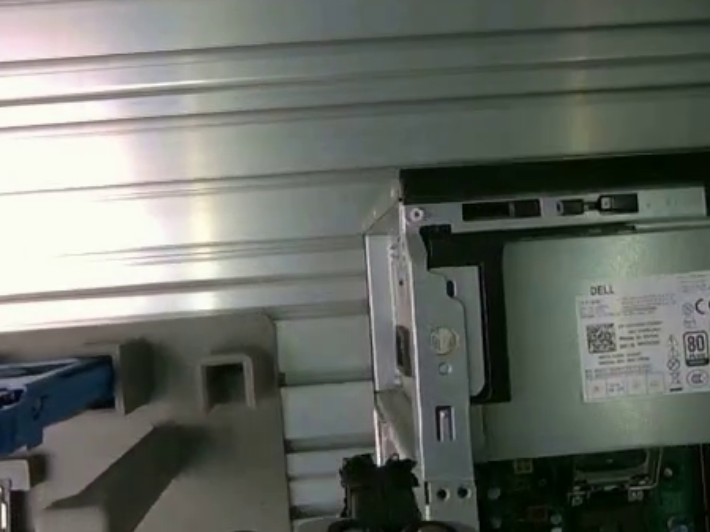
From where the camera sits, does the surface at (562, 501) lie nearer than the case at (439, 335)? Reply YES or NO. NO
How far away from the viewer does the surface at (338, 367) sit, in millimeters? 374 mm
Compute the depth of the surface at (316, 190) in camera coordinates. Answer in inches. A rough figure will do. 15 in
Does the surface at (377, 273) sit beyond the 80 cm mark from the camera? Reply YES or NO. NO
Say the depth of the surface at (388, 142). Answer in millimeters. 379 mm
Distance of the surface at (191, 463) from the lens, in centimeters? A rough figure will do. 36 cm
